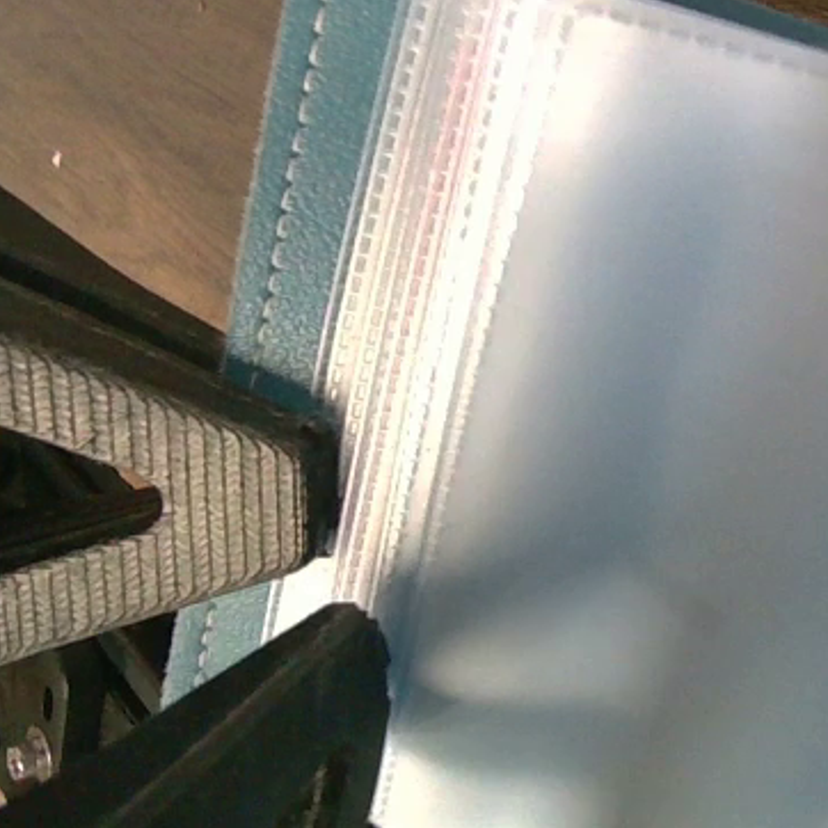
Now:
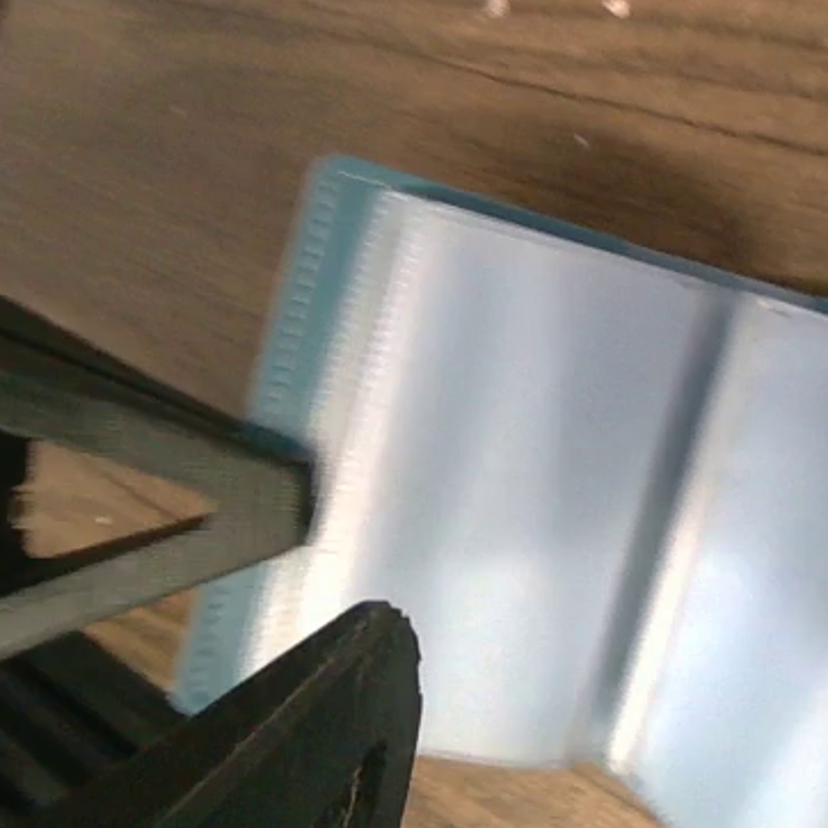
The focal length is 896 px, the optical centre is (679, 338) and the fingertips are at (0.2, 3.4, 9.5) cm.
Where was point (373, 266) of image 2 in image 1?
[420, 85]
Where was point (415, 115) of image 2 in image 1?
out of view
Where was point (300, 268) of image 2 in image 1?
[283, 86]
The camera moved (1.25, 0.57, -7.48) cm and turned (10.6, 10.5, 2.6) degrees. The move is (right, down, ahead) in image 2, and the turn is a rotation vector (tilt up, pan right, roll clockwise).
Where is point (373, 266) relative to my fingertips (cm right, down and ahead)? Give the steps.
Same point in image 1: (420, 85)
Lens distortion: small
With the camera's turn undone = (420, 85) rotated by (-10.6, -10.5, -2.6) degrees = (234, 262)
Parallax in x = 234 - 373 = -139 px
Pixels from centre = 234 - 679 = -445 px
Depth = (focal length * move right - pixels from centre * move ahead) / parallax = (896 * 1.25 - (-445) * (-7.48)) / (-139) = (1120 - 3328.6) / (-139) = -2208.6 / (-139) = 15.9 cm
Right of the camera = (x - centre x) * depth / focal length = (373 - 679) * 15.9 / 896 = -5.4 cm
Down from the camera = (y - centre y) * depth / focal length = (266 - 338) * 15.9 / 896 = -1.3 cm
Offset = (right, down, depth) - fingertips = (-5.4, -1.3, 15.9) - (0.2, 3.4, 9.5) = (-5.6, -4.7, 6.4) cm
Is that point where the fingertips would close? no
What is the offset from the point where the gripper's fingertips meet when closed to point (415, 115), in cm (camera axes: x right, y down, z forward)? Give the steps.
Same point in image 1: out of view, so can't triangulate
Depth: about 21.7 cm
Right of the camera = (x - centre x) * depth / focal length = (415 - 679) * 21.7 / 896 = -6.4 cm
Down from the camera = (y - centre y) * depth / focal length = (115 - 338) * 21.7 / 896 = -5.4 cm
Offset = (right, down, depth) - fingertips = (-6.4, -5.4, 21.7) - (0.2, 3.4, 9.5) = (-6.6, -8.8, 12.2) cm
Is that point where the fingertips would close? no
